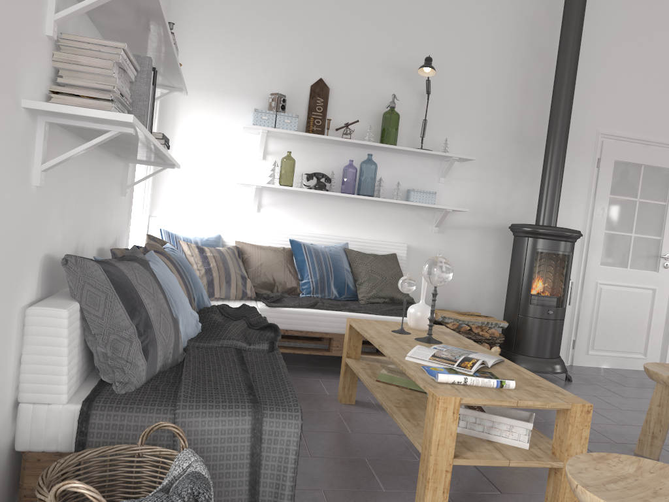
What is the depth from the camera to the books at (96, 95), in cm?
183.7
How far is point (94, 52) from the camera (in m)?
1.804
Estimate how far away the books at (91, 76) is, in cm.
181.7
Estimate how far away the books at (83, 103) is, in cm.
180.5
